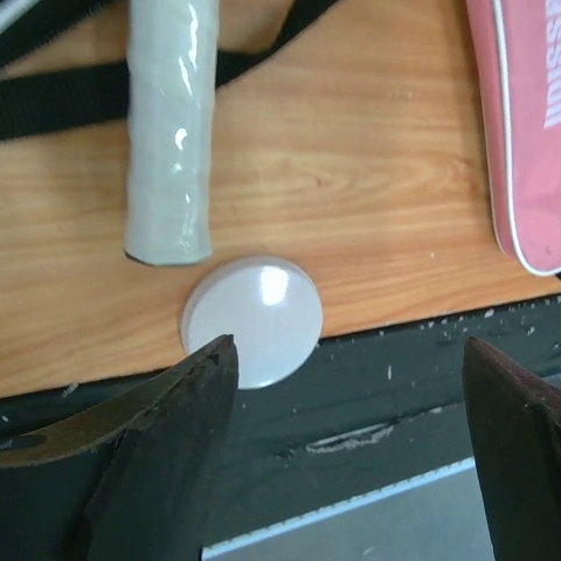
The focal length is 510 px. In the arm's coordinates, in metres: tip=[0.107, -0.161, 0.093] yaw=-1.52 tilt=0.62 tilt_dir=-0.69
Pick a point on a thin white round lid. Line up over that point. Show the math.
Thin white round lid: at (253, 300)
Spot straight below the gripper: (261, 244)
Offset right in the image ~ -0.007 m
Offset up in the image ~ -0.025 m
Image right, in the arm's axes = (cos(yaw), sin(yaw)) = (cos(-1.52), sin(-1.52)) = (0.051, -0.999)
Image up, in the arm's axes = (-sin(yaw), cos(yaw)) = (0.999, 0.051)
Move = offset right * image right + offset up * image up = -0.007 * (0.051, -0.999) + (-0.025) * (0.999, 0.051) = (-0.025, 0.006) m
Goal = tip + move = (0.107, -0.161) + (-0.025, 0.006) = (0.082, -0.155) m
Length of the move = sqrt((-0.025)**2 + 0.006**2) = 0.026 m
Already lined up (within 0.02 m)? 0.026 >= 0.02, so no
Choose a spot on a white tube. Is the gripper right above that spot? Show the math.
White tube: at (174, 23)
Spot straight below the gripper: (261, 244)
Offset right in the image ~ -0.031 m
Offset up in the image ~ 0.085 m
Image right, in the arm's axes = (cos(yaw), sin(yaw)) = (cos(-1.52), sin(-1.52)) = (0.051, -0.999)
Image up, in the arm's axes = (-sin(yaw), cos(yaw)) = (0.999, 0.051)
Move = offset right * image right + offset up * image up = -0.031 * (0.051, -0.999) + 0.085 * (0.999, 0.051) = (0.083, 0.035) m
Goal = tip + move = (0.107, -0.161) + (0.083, 0.035) = (0.190, -0.126) m
Length of the move = sqrt(0.083**2 + 0.035**2) = 0.090 m
Lined up (within 0.02 m)? 0.090 >= 0.02, so no
